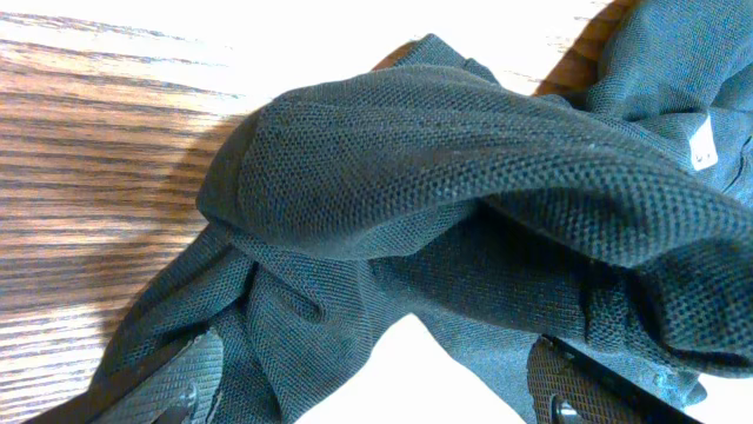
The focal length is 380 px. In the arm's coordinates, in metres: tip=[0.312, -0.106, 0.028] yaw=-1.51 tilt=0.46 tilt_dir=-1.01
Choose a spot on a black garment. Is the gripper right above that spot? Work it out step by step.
Black garment: pixel (502, 171)
Going straight down, the gripper lands at: (351, 317)
Gap right in the image ≈ 0.013 m
Gap up in the image ≈ 0.047 m
Image right, in the arm's axes = (cos(yaw), sin(yaw)) = (cos(-1.51), sin(-1.51)) = (0.061, -0.998)
Image up, in the arm's axes = (-sin(yaw), cos(yaw)) = (0.998, 0.061)
Move = gap right * image right + gap up * image up = 0.013 * (0.061, -0.998) + 0.047 * (0.998, 0.061) = (0.048, -0.010) m
New position = tip + move = (0.312, -0.106) + (0.048, -0.010) = (0.360, -0.116) m
Distance to move = sqrt(0.048^2 + (-0.010)^2) = 0.049 m
Lined up (within 0.02 m)? 0.049 >= 0.02, so no
